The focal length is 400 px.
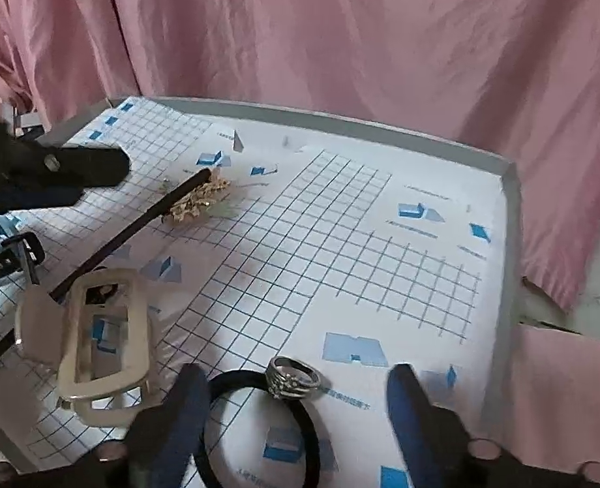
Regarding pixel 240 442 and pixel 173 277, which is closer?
pixel 240 442

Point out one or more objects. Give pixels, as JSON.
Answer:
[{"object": "silver ring", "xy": [293, 378]}]

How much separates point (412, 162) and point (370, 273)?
3.61 inches

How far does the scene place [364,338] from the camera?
0.16 metres

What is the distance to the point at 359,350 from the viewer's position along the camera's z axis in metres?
0.16

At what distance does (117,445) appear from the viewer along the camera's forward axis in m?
0.07

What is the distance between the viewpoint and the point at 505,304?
142 mm

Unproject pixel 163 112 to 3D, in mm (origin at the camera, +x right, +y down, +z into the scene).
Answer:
(-112, -110, 306)

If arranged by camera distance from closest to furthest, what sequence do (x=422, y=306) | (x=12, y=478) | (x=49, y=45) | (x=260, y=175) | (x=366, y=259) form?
(x=12, y=478) → (x=422, y=306) → (x=366, y=259) → (x=260, y=175) → (x=49, y=45)

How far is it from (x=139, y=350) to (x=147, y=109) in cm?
24.4

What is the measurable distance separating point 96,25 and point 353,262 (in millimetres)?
711

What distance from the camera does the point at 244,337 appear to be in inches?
6.48

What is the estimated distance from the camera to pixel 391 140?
0.24 metres

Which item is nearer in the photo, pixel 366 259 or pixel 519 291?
pixel 519 291

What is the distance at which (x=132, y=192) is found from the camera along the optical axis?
0.833 ft

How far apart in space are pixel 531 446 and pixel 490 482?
80 millimetres

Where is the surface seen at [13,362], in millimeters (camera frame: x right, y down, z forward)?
(-141, 56, 154)

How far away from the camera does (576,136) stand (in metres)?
0.50
